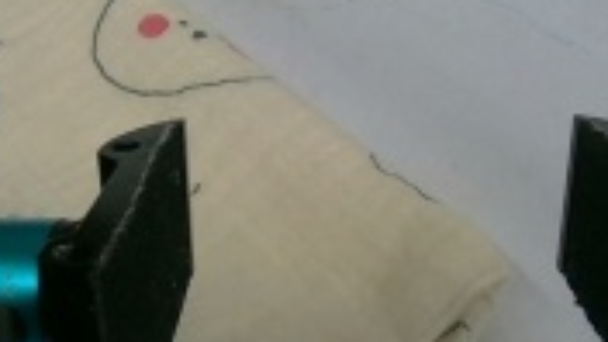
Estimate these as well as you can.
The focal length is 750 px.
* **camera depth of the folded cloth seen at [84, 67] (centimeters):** 18
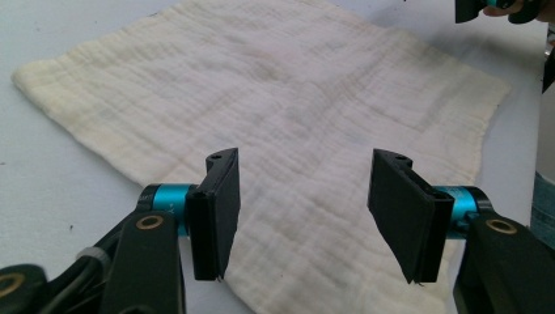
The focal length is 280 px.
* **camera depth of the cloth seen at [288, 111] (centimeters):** 21
